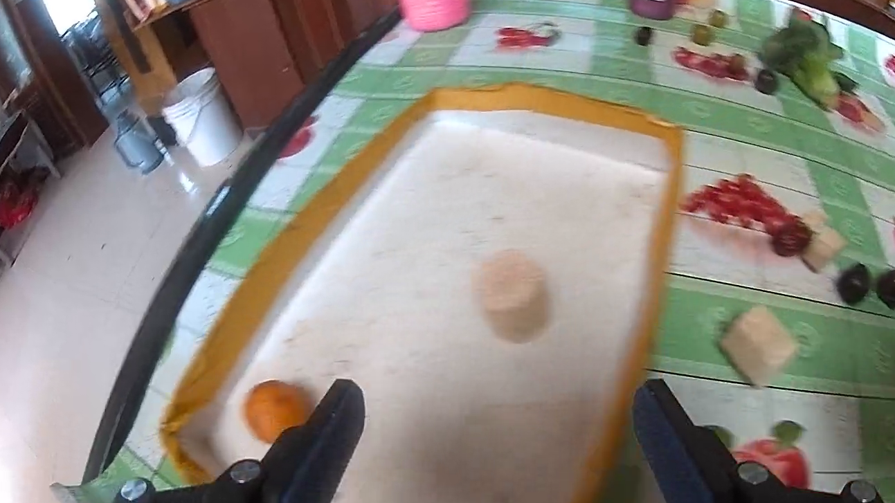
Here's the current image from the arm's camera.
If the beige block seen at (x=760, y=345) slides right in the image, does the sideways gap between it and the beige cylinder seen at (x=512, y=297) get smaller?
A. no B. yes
A
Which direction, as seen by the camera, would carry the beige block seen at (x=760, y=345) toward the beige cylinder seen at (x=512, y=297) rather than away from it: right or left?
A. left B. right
A
